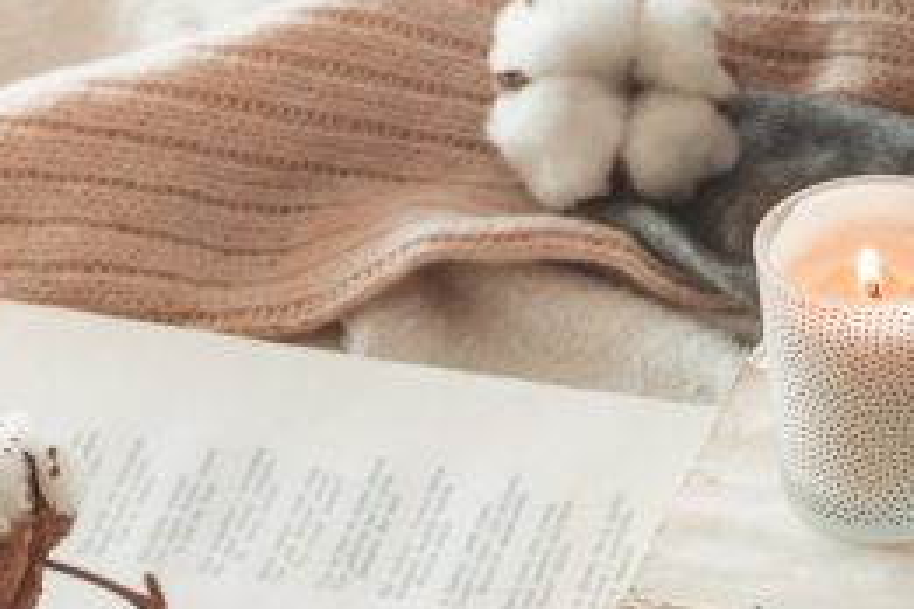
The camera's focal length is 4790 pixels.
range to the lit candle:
1066 millimetres
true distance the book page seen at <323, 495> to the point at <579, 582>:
75 millimetres
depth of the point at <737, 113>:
1261 millimetres
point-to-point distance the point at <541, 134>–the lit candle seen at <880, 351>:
193 millimetres
